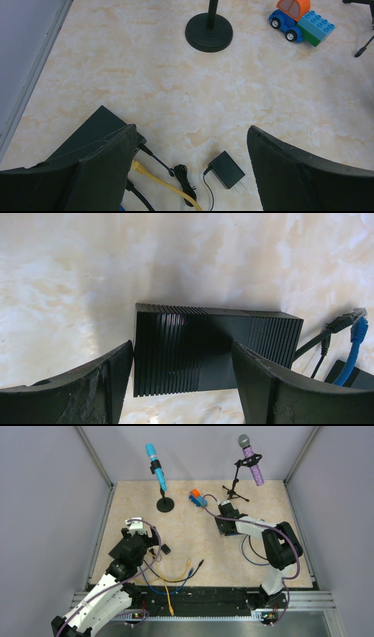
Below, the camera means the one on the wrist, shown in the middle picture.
### Which is further off, the ribbed black box at pixel 211,331 or the spot at pixel 279,282?
That's the spot at pixel 279,282.

### How far away does the spot at pixel 20,354 sit from the point where this was shot in inches?
About 5.4 in from the camera.

### I'd like to know the distance between the ribbed black box at pixel 211,331 and the spot at pixel 199,227. Use inches.
Around 3.2 in, point to point.

### What depth would a depth sensor at the camera report for the spot at pixel 83,248 in inches?
About 5.1 in from the camera.

### Say the depth of the spot at pixel 30,402. Use inches.
Estimated at 2.0 in.

### Please determine how far apart the spot at pixel 30,402 and the spot at pixel 83,248 are. Use inches.
Best guess: 4.4 in.

